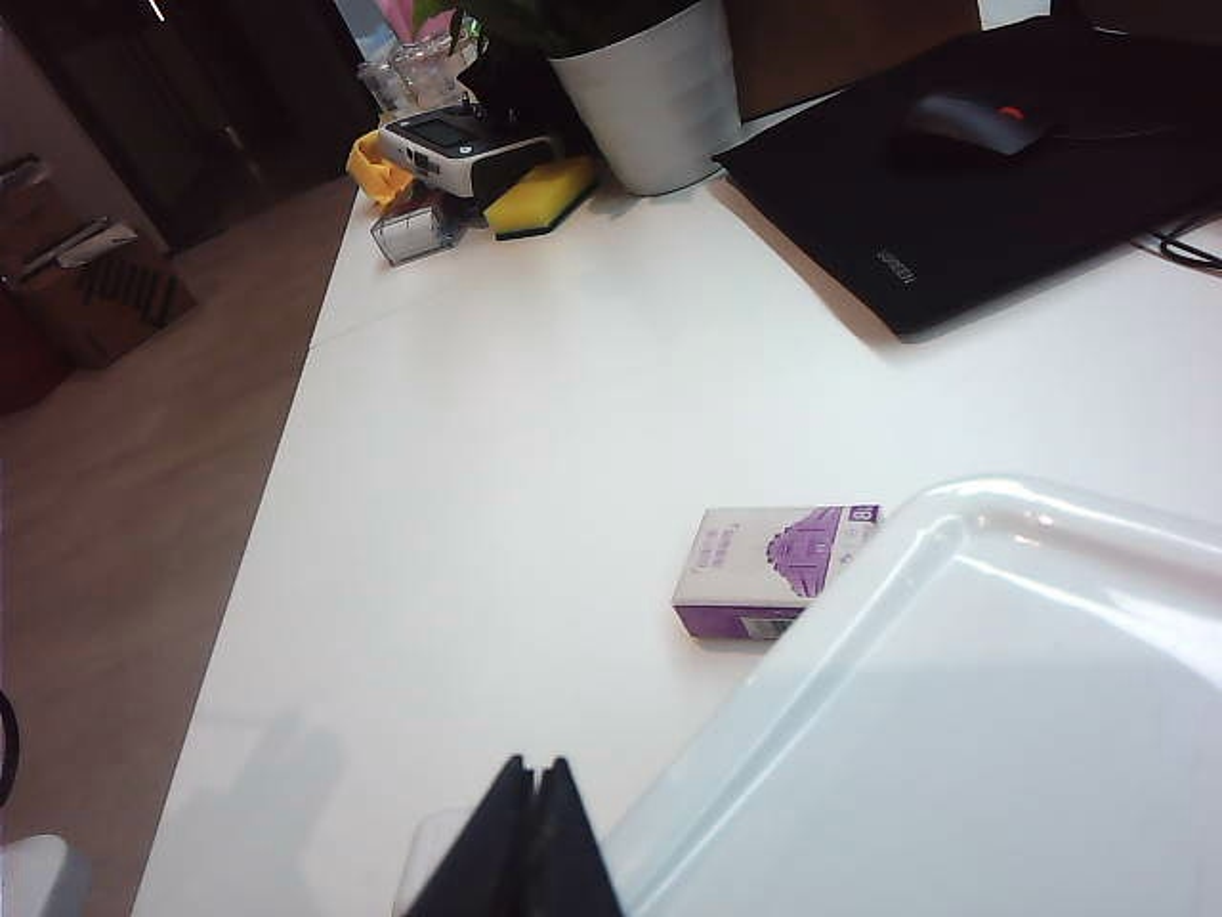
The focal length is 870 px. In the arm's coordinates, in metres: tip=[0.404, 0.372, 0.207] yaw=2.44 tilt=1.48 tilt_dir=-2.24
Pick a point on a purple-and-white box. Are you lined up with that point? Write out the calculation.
Purple-and-white box: at (757, 568)
Going straight down, the gripper lands: below the image
Gap right in the image ~ 0.007 m
Gap up in the image ~ 0.190 m
Image right, in the arm's axes = (cos(yaw), sin(yaw)) = (cos(2.44), sin(2.44)) = (-0.764, 0.645)
Image up, in the arm's axes = (-sin(yaw), cos(yaw)) = (-0.645, -0.764)
Move = gap right * image right + gap up * image up = 0.007 * (-0.764, 0.645) + 0.190 * (-0.645, -0.764) = (-0.128, -0.141) m
Goal = tip + move = (0.404, 0.372) + (-0.128, -0.141) = (0.276, 0.231) m
Distance to move = sqrt((-0.128)**2 + (-0.141)**2) = 0.190 m
Lined up (within 0.02 m)? 0.190 >= 0.02, so no
